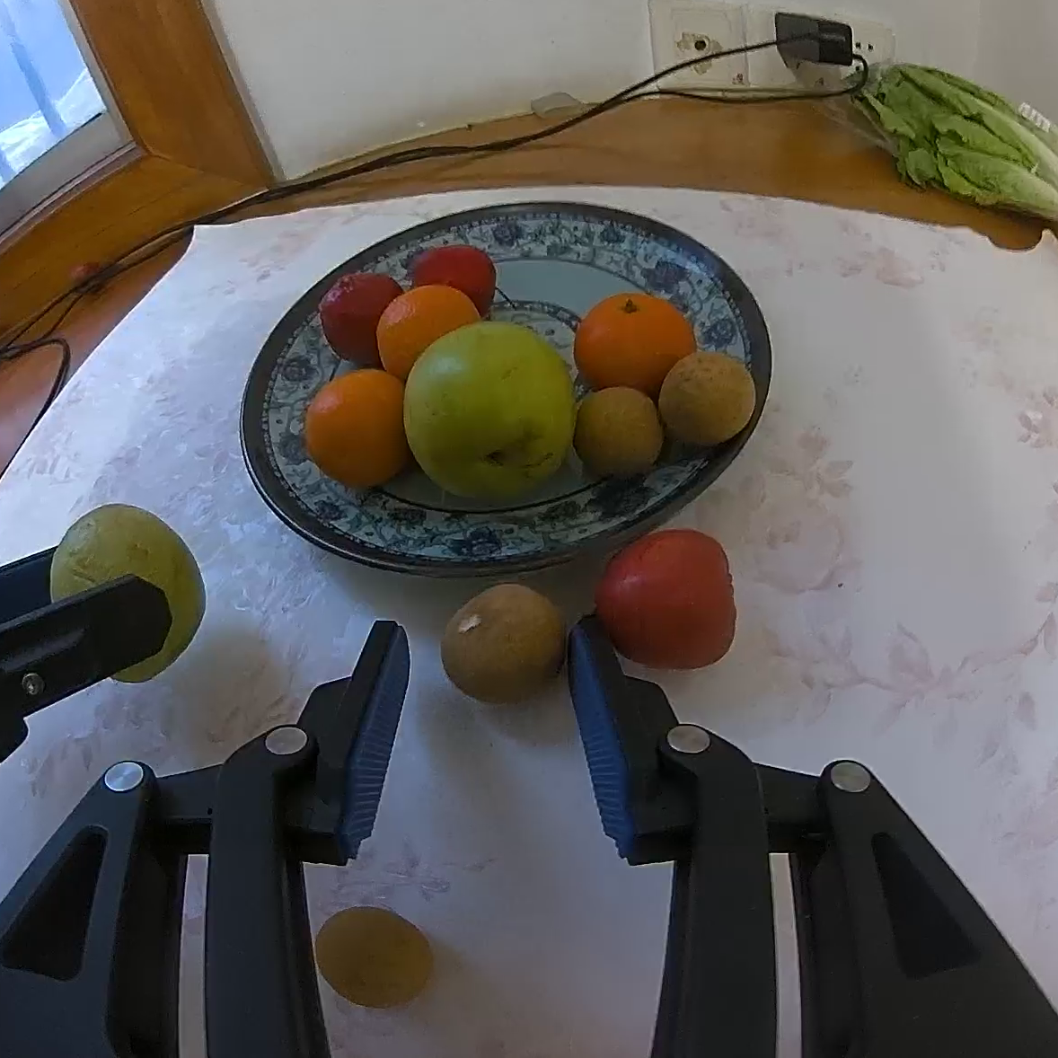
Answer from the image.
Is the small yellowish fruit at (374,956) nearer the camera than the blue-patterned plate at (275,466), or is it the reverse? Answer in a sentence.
Of the small yellowish fruit at (374,956) and the blue-patterned plate at (275,466), the one in front from the camera's view is the small yellowish fruit.
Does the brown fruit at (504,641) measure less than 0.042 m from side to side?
yes
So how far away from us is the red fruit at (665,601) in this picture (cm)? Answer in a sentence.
The red fruit at (665,601) lies at roughly 10.6 cm from the camera.
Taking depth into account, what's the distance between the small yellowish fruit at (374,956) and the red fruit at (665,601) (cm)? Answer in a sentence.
In the real scene, the small yellowish fruit at (374,956) and the red fruit at (665,601) are separated by 9.6 cm, point to point.
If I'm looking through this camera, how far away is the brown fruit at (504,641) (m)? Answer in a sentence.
Measured from the camera, the brown fruit at (504,641) is 0.111 m away.
